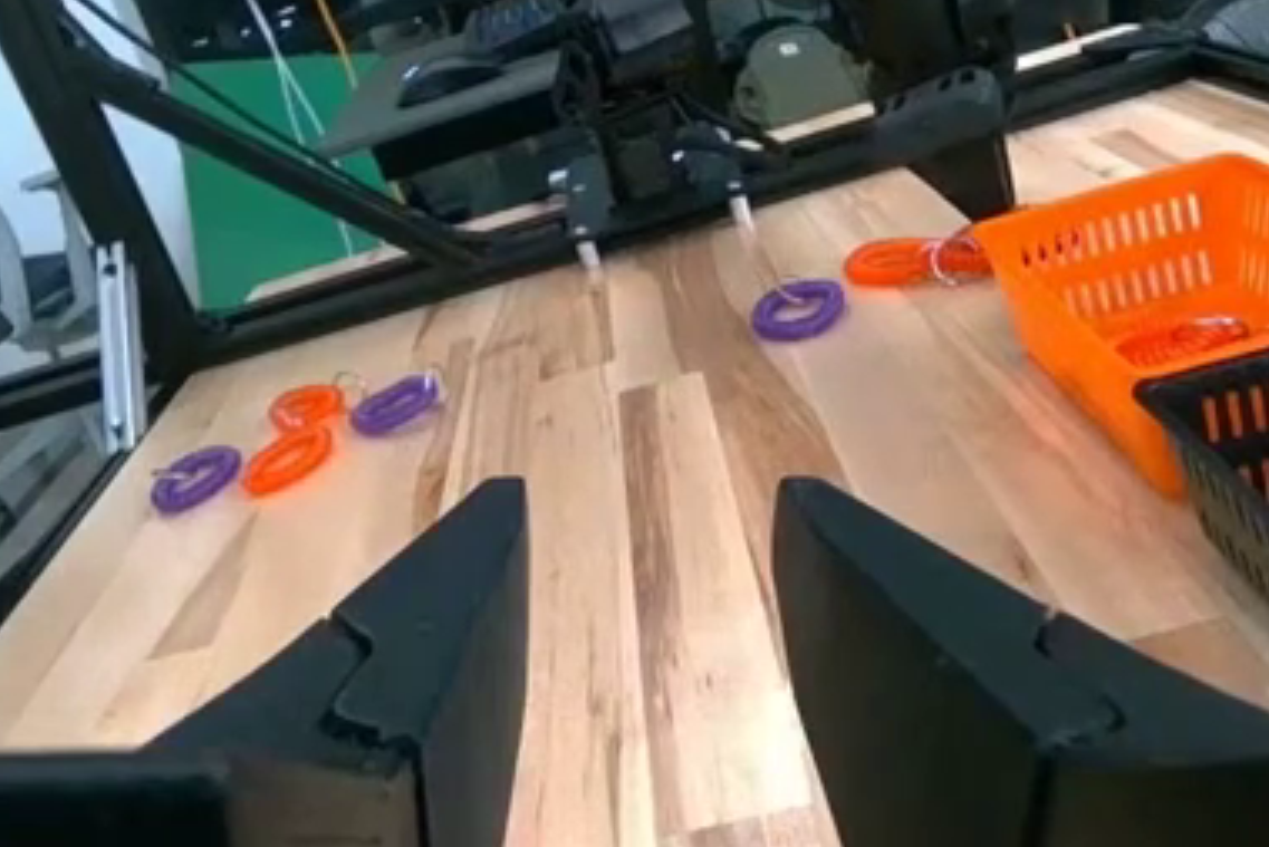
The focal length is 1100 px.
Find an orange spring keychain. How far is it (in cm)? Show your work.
Pixel: (296, 453)
Opposite edges: (246, 480), (333, 436)
Apparent size = sqrt((333 - 246)^2 + (480 - 436)^2) = 97 px
Physical size ≈ 5.1 cm
Distance from the camera = focal length * physical size / apparent size = 1100 * 5.1 / 97 = 57.8 cm
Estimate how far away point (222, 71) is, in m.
3.115
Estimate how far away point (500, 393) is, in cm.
59.2
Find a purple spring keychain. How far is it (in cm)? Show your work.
Pixel: (199, 477)
Opposite edges: (156, 501), (240, 453)
Apparent size = sqrt((240 - 156)^2 + (501 - 453)^2) = 97 px
Physical size ≈ 5.1 cm
Distance from the camera = focal length * physical size / apparent size = 1100 * 5.1 / 97 = 57.8 cm
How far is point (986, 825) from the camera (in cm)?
6.6
